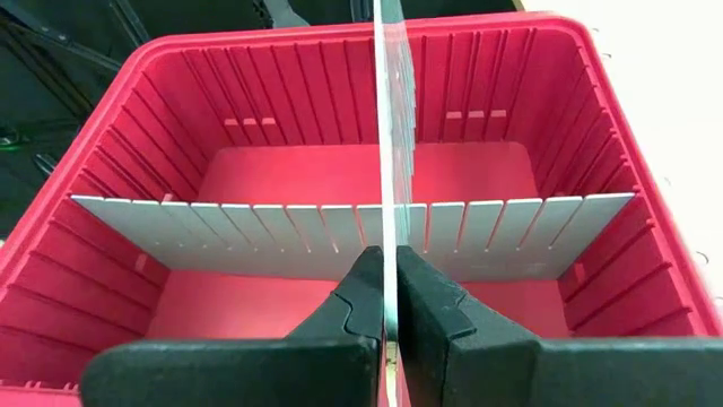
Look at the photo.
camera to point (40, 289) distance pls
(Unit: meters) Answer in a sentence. The distance between the lens and point (40, 289) is 0.335 m.
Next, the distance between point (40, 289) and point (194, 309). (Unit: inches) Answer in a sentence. Measured point to point, point (40, 289) and point (194, 309) are 7.1 in apart.
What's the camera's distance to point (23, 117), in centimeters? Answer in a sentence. The camera sees point (23, 117) at a depth of 63.2 cm.
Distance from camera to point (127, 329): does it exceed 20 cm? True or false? True
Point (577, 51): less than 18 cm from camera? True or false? False
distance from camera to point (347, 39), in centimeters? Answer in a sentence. Point (347, 39) lies at roughly 45.8 cm from the camera.
